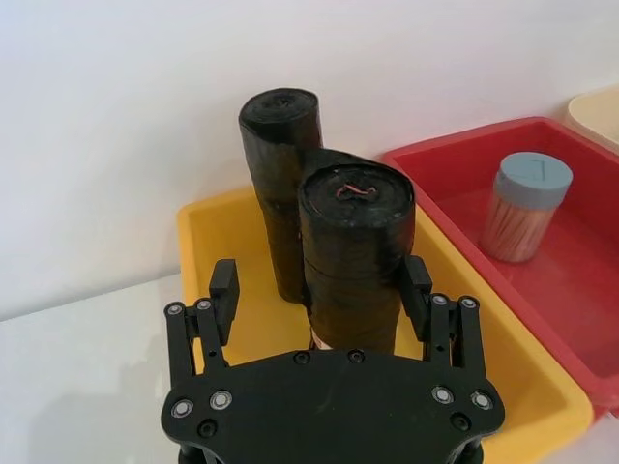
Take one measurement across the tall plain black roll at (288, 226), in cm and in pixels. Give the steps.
Actual size ≈ 16.2 cm
Edges: (276, 89), (295, 302)
Apparent size = √((295 − 276)² + (302 − 89)²) = 214 px
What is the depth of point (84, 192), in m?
0.29
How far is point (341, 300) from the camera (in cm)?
16.8
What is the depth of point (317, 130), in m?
0.23
